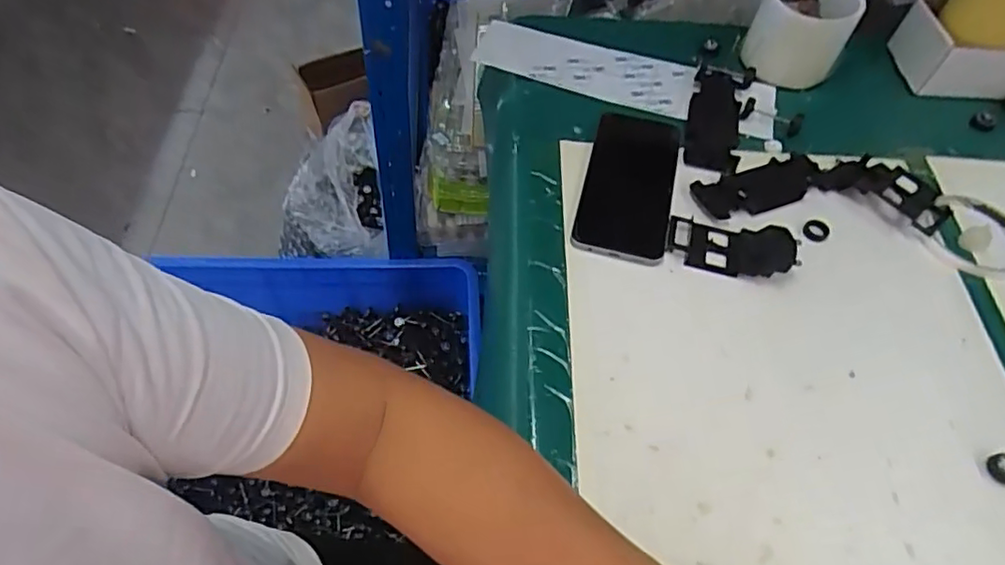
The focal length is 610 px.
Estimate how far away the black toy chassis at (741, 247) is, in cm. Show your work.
Endpoints: (667, 243), (797, 255)
Real span ≈ 10.4 cm
Span in the image = sqrt((797 - 667)^2 + (255 - 243)^2) = 131 px
Distance = focal length * real span / span in the image = 610 * 10.4 / 131 = 48.4 cm
